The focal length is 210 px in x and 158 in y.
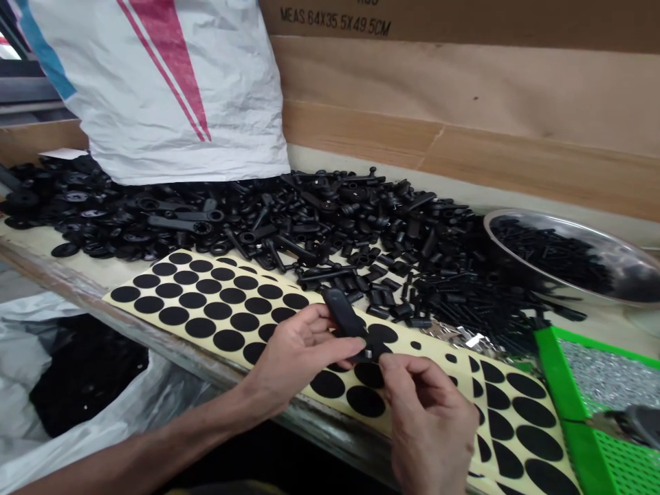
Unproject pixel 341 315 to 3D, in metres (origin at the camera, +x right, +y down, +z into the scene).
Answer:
(0.010, 0.091, 0.221)

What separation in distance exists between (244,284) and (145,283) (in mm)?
143

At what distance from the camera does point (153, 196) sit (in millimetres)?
366

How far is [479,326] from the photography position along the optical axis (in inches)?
13.25

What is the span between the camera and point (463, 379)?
272 mm

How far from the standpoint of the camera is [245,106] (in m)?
0.35

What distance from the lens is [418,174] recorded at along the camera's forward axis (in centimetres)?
53.7

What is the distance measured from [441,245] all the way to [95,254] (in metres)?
0.61

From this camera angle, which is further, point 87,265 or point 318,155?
point 318,155

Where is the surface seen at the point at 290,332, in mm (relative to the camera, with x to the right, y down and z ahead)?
(-38, 105, 197)

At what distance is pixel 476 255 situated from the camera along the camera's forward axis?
451mm

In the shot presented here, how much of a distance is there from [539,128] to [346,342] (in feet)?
1.83

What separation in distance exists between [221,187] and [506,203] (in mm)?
637

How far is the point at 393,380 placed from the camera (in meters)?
0.18

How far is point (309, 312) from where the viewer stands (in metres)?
0.22

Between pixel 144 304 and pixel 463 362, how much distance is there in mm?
421

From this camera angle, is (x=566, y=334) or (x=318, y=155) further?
(x=318, y=155)

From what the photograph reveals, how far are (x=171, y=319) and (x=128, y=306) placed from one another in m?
0.07

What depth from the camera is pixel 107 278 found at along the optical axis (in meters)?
0.29

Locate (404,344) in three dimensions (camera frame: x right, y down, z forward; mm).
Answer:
(92, 164, 290)

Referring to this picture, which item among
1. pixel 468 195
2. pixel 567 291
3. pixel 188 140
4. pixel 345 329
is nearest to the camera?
pixel 345 329

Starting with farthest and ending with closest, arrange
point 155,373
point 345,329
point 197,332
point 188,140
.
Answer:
point 188,140
point 155,373
point 197,332
point 345,329

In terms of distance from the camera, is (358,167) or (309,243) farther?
(358,167)
